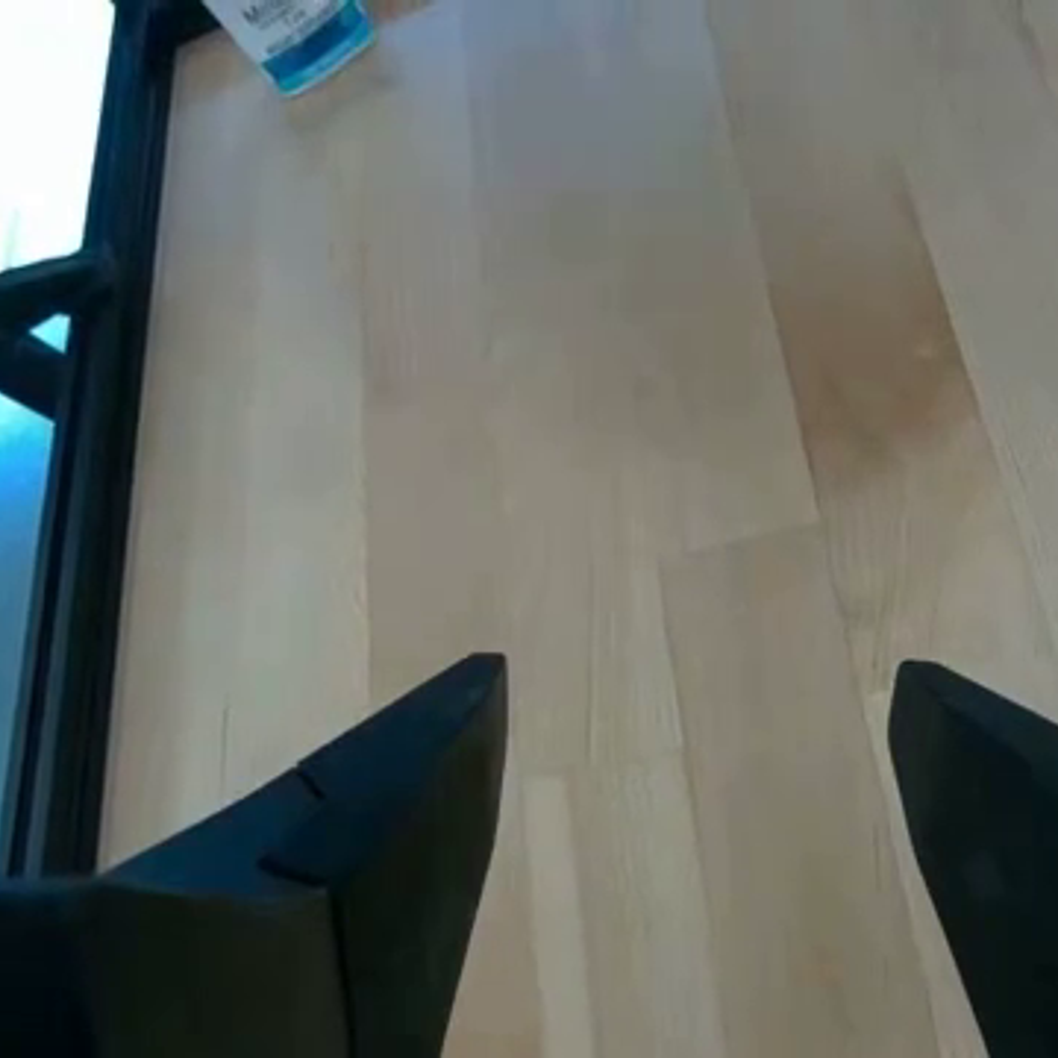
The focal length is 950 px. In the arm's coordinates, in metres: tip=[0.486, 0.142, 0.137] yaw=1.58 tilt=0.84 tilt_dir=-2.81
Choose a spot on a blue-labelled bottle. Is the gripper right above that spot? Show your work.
Blue-labelled bottle: pixel (277, 42)
Spot straight below the gripper: (857, 847)
Gap right in the picture ~ -0.190 m
Gap up in the picture ~ 0.314 m
Picture right, in the arm's axes = (cos(yaw), sin(yaw)) = (cos(1.58), sin(1.58)) = (-0.009, 1.000)
Picture up, in the arm's axes = (-sin(yaw), cos(yaw)) = (-1.000, -0.009)
Move = gap right * picture right + gap up * picture up = -0.190 * (-0.009, 1.000) + 0.314 * (-1.000, -0.009) = (-0.312, -0.193) m
New position = tip + move = (0.486, 0.142) + (-0.312, -0.193) = (0.174, -0.051) m
Length of the move = sqrt((-0.312)**2 + (-0.193)**2) = 0.367 m
Lined up (within 0.02 m)? 0.367 >= 0.02, so no
